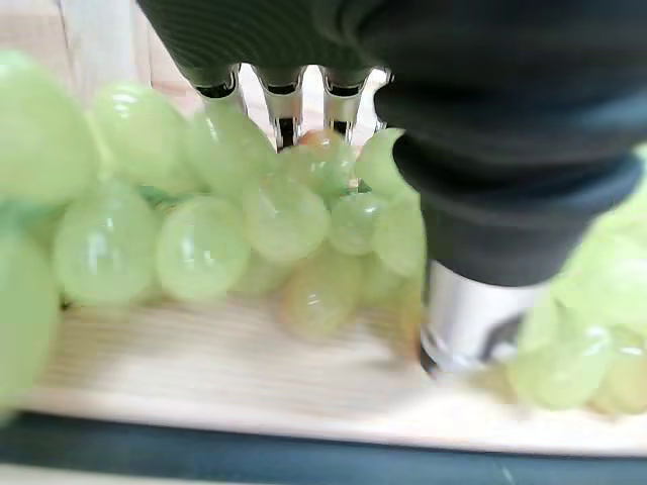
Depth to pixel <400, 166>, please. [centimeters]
6.4 centimeters
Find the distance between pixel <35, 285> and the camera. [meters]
0.081 meters
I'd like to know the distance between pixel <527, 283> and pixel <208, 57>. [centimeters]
9.0 centimeters
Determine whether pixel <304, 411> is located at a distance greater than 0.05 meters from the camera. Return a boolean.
true
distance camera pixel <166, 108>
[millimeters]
105 millimeters
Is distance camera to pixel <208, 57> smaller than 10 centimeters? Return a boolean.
true
